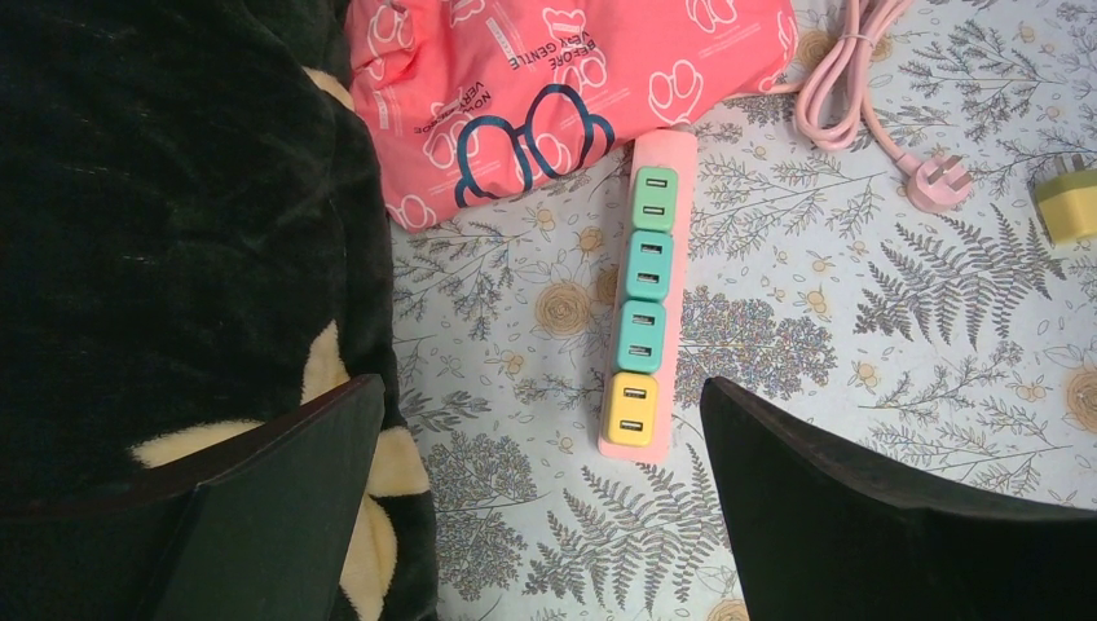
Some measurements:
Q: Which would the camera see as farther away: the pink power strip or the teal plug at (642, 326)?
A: the pink power strip
